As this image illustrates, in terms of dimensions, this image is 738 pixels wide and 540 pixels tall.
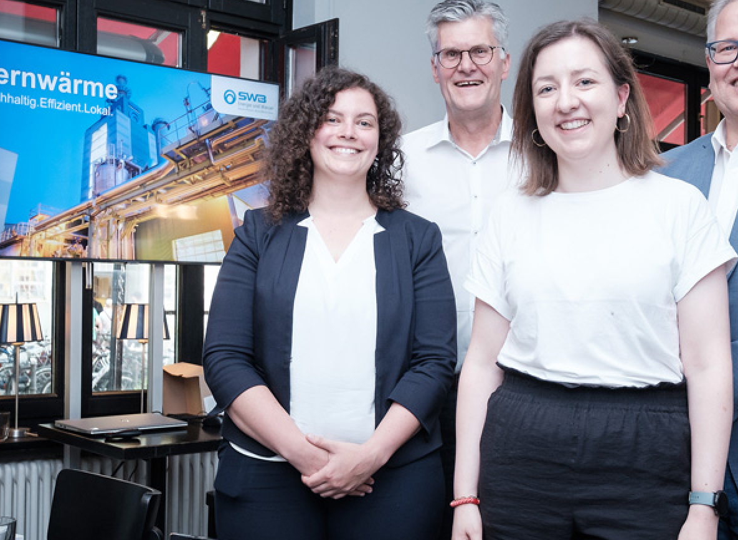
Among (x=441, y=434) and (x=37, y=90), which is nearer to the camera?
(x=441, y=434)

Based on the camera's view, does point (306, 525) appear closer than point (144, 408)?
Yes

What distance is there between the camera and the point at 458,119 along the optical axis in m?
2.35

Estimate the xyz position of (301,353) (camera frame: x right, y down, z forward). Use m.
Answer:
(-0.14, 0.17, 2.02)

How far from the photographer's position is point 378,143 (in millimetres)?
2255

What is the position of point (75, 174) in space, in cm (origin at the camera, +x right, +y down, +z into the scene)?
(-114, -37, 377)

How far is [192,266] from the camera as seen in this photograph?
4.70m

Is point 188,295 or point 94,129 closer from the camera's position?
point 94,129

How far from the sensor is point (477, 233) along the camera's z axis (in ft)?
7.57

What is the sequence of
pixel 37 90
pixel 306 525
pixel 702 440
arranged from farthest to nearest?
pixel 37 90
pixel 306 525
pixel 702 440

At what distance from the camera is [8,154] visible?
3613 millimetres

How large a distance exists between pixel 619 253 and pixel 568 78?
325mm

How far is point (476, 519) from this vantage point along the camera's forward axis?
65.2 inches

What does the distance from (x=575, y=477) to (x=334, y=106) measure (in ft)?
3.42

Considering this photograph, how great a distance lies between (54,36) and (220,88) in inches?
28.4

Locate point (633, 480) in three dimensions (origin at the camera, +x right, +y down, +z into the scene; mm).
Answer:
(410, 326, 1473)

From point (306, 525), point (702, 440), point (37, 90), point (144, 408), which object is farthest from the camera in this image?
point (144, 408)

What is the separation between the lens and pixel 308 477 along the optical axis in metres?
1.93

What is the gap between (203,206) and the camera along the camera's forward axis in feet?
13.7

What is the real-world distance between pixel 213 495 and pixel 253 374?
4.68ft

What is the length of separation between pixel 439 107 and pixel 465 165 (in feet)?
8.94

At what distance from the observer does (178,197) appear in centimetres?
408

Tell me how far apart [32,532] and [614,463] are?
9.72 ft
